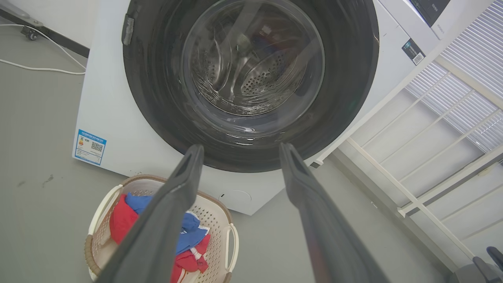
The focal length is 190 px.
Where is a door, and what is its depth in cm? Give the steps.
Pixel: (157, 86)
Edge pixels: (129, 86), (370, 86)
Span in pixels = 370 - 129 = 241 px
Actual span ~ 48.6 cm
Distance = focal length * actual span / span in pixels = 190 * 48.6 / 241 = 38.3 cm
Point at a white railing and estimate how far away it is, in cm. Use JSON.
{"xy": [417, 203], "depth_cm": 156.7}
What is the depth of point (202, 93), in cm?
46.1
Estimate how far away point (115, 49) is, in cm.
36.5
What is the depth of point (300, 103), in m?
0.465
